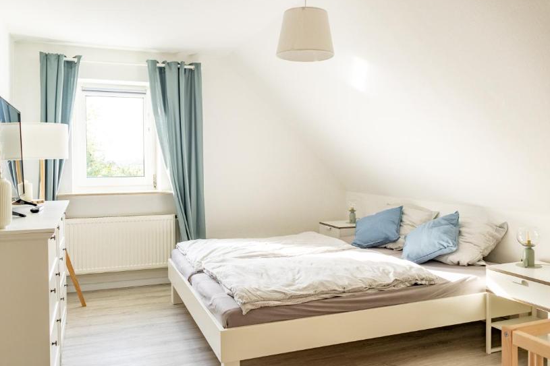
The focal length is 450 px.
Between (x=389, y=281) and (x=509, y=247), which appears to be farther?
(x=509, y=247)

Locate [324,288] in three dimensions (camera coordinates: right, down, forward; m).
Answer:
(0.29, 0.63, 2.66)

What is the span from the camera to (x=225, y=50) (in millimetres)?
4576

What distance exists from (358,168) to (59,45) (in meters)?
3.23

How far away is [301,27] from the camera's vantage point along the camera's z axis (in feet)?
8.30

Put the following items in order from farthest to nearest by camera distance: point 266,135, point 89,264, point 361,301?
1. point 266,135
2. point 89,264
3. point 361,301

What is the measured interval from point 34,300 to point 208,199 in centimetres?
299

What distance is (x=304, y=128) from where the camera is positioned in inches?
198

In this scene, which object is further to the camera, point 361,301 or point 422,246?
point 422,246

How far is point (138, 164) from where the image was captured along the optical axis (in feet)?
15.7

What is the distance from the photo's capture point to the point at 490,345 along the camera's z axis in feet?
9.72

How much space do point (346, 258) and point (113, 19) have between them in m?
2.63

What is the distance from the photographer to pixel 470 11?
239cm

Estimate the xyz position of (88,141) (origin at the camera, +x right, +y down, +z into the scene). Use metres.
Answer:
(-1.93, -0.43, 4.58)

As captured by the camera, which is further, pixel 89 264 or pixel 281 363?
pixel 89 264

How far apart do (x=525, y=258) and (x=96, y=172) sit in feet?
12.9

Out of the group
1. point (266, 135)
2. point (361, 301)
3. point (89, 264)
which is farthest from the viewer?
point (266, 135)

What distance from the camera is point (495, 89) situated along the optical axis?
2681 millimetres

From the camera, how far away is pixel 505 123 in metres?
2.82

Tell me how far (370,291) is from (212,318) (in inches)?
39.1

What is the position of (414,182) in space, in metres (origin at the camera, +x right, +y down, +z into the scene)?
(1.29, 0.00, 4.18)

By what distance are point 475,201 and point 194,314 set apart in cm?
246

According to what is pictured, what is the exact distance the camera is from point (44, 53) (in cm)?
414
